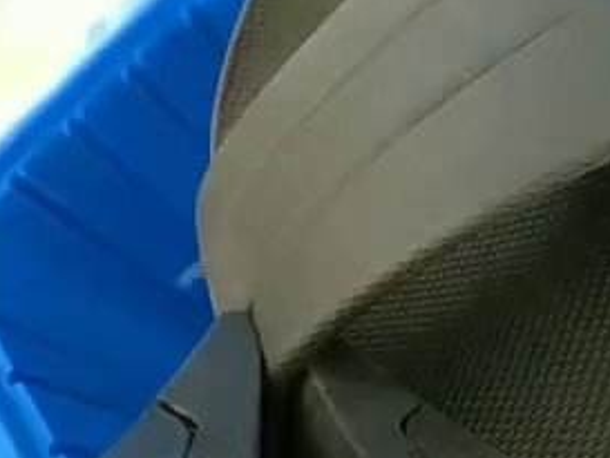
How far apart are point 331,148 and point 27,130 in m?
0.190

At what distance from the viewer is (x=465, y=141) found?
0.095m

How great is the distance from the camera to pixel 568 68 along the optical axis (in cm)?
9.3

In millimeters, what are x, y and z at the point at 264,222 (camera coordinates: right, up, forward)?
(-7, 1, 112)

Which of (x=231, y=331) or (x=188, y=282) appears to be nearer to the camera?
(x=231, y=331)

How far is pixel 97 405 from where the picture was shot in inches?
10.70

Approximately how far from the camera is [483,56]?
0.328ft

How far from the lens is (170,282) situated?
0.362m

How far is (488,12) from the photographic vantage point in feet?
0.340

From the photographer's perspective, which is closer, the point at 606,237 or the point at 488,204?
the point at 488,204

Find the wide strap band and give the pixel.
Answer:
(459, 16)

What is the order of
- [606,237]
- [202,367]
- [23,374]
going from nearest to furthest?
[202,367]
[606,237]
[23,374]

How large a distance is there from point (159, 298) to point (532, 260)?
0.248m

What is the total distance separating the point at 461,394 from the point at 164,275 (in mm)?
239

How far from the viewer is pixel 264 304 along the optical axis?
0.104m

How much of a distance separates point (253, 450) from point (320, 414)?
0.045ft

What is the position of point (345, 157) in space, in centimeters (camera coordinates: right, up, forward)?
(0.5, 1.0, 10.5)

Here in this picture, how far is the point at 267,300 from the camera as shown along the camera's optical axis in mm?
104
